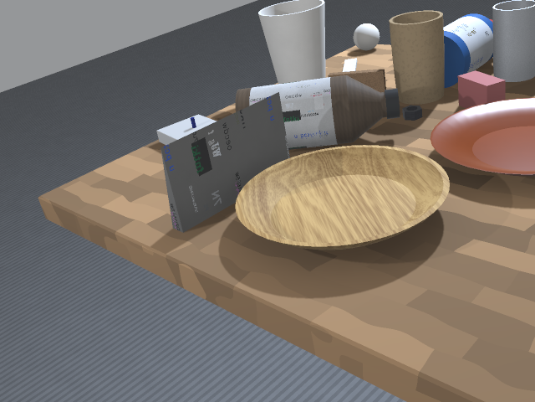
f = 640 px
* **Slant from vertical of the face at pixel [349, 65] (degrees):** 90
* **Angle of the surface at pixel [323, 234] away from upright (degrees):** 90
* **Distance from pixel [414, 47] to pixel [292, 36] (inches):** 6.0
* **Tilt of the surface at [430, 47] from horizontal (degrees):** 89
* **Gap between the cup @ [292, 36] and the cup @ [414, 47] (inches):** 3.6
